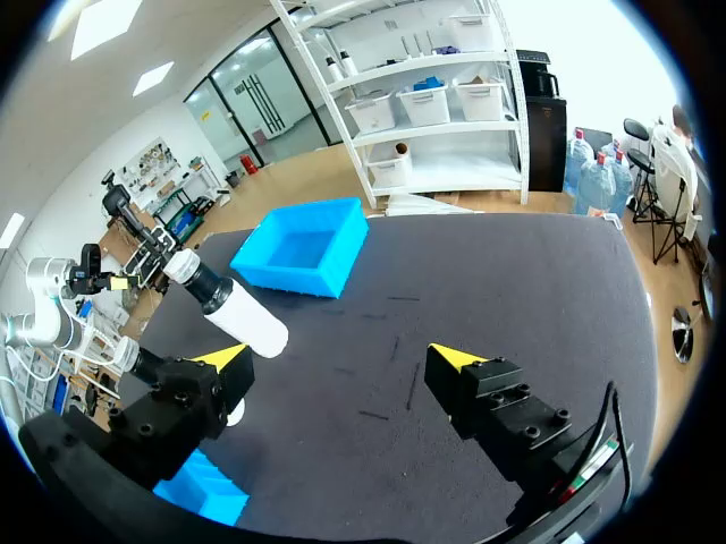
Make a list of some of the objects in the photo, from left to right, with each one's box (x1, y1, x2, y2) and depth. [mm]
1. blue plastic bin: [230, 198, 369, 298], 477 mm
2. white bottle: [326, 57, 344, 82], 1110 mm
3. white bottle: [340, 50, 358, 77], 1061 mm
4. white plastic storage box: [345, 91, 396, 134], 1265 mm
5. white storage shelf: [353, 111, 520, 147], 1247 mm
6. white plastic storage box: [366, 142, 413, 188], 1515 mm
7. white storage shelf: [372, 152, 522, 196], 1468 mm
8. white plastic storage box: [397, 85, 450, 127], 1064 mm
9. white plastic storage box: [454, 80, 504, 121], 892 mm

